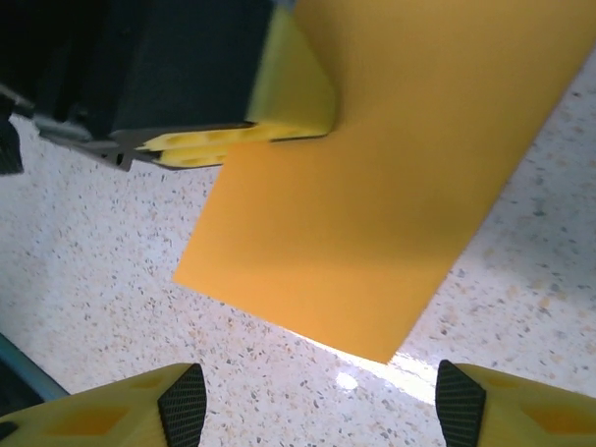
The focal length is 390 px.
Q: gripper pushed 4.2 cm where it points... still short of the creased orange-yellow paper sheet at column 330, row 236? Return JSON.
A: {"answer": true}
